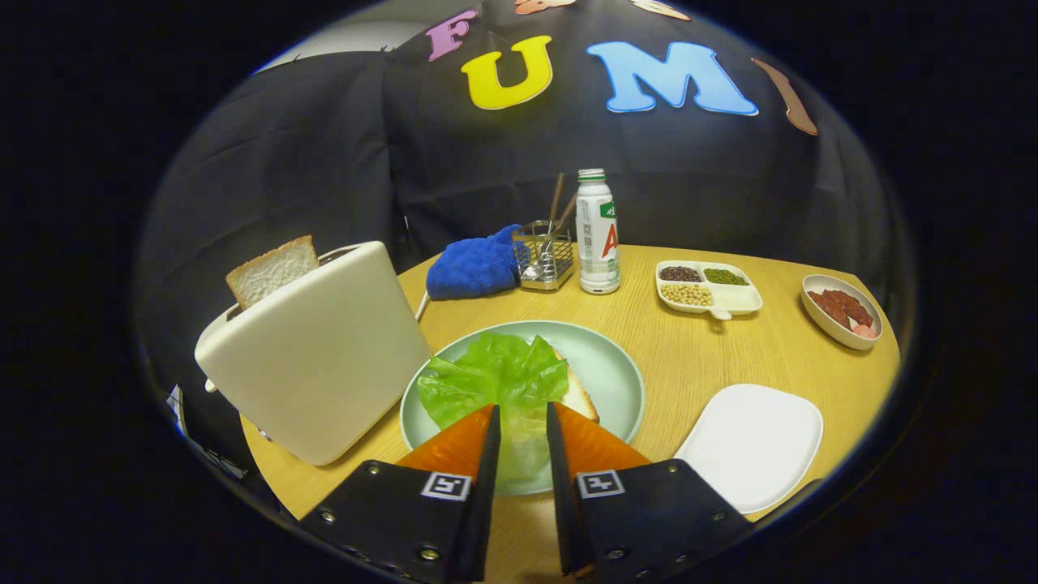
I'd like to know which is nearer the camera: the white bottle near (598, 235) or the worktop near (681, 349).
The worktop
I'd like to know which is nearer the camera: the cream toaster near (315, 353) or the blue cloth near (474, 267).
The cream toaster
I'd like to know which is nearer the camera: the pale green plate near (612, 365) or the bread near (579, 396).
The bread
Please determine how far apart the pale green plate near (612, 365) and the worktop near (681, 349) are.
About 9.7 centimeters
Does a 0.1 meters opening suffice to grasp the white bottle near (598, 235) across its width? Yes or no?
Yes
